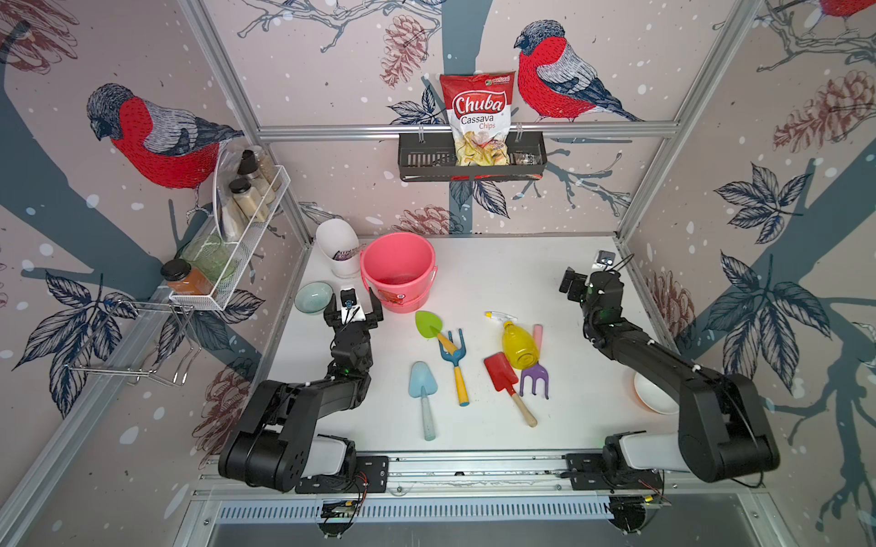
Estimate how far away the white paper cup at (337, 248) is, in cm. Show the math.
True size ≈ 19.9 cm
Edge pixels: (337, 218), (337, 278)
Size in pixels = 278 - 218 = 60 px
Focal length ≈ 330 px
Distance = focal length × true size / size in pixels = 330 × 19.9 / 60 = 109.4 cm
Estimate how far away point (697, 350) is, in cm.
92.2
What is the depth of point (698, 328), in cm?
91.9
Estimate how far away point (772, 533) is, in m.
0.68
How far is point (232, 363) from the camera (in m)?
0.87
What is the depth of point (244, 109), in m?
0.88
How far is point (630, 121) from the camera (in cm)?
96.6
